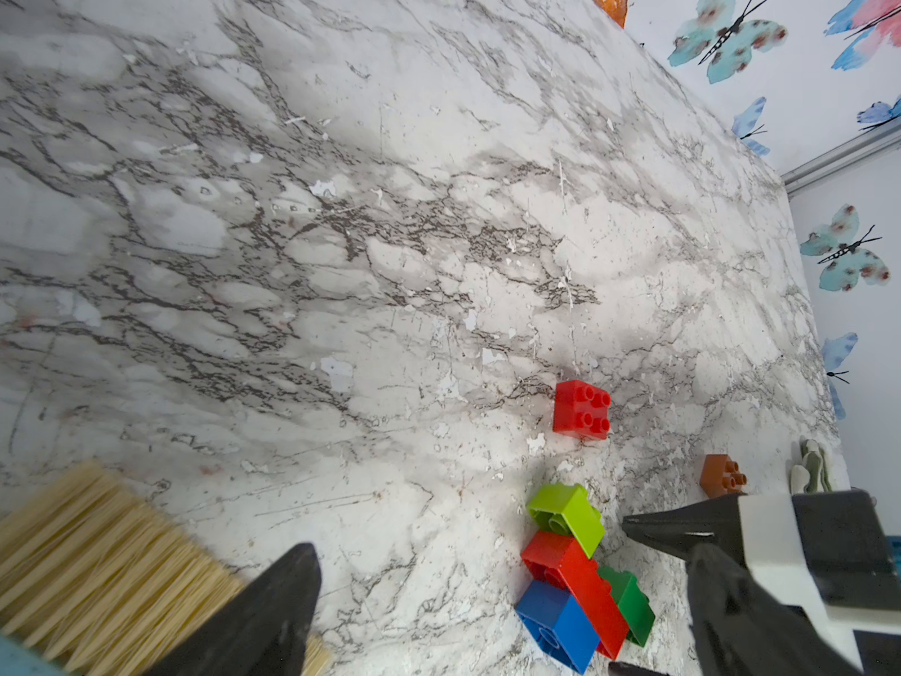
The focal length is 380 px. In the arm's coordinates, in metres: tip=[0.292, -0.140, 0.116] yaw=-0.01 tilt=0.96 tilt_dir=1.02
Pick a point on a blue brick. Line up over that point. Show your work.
Blue brick: at (550, 613)
Where the gripper would land: (368, 521)
Gap right in the picture ≈ 0.088 m
Gap up in the picture ≈ -0.044 m
Picture right, in the arm's axes = (cos(yaw), sin(yaw)) = (cos(-0.01), sin(-0.01)) = (1.000, -0.010)
Picture up, in the arm's axes = (-sin(yaw), cos(yaw)) = (0.010, 1.000)
Move = gap right · picture right + gap up · picture up = 0.088 · (1.000, -0.010) + (-0.044) · (0.010, 1.000) = (0.088, -0.045) m
Target = tip + move = (0.292, -0.140) + (0.088, -0.045) = (0.380, -0.185) m
Length of the move = √(0.088² + (-0.045)²) = 0.099 m
Lined up to begin with (within 0.02 m)? 0.099 ≥ 0.02, so no
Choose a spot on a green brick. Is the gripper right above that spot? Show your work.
Green brick: at (561, 510)
Where the gripper would land: (368, 521)
Gap right in the picture ≈ 0.091 m
Gap up in the picture ≈ 0.002 m
Picture right, in the arm's axes = (cos(yaw), sin(yaw)) = (cos(-0.01), sin(-0.01)) = (1.000, -0.010)
Picture up, in the arm's axes = (-sin(yaw), cos(yaw)) = (0.010, 1.000)
Move = gap right · picture right + gap up · picture up = 0.091 · (1.000, -0.010) + 0.002 · (0.010, 1.000) = (0.091, 0.001) m
Target = tip + move = (0.292, -0.140) + (0.091, 0.001) = (0.383, -0.139) m
Length of the move = √(0.091² + 0.001²) = 0.091 m
Lined up (within 0.02 m)? 0.091 ≥ 0.02, so no
